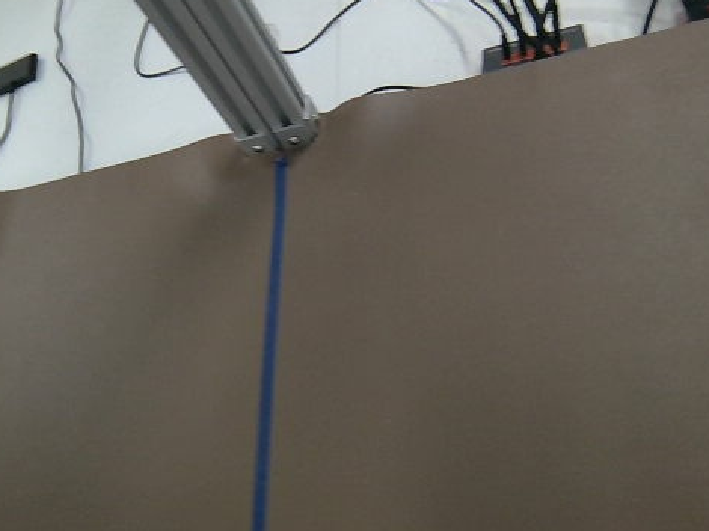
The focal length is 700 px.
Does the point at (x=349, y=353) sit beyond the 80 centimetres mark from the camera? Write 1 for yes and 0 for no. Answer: 0
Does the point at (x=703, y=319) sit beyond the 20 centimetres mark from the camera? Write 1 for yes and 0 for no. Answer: 1
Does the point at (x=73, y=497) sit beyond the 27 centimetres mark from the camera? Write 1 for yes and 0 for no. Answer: 1
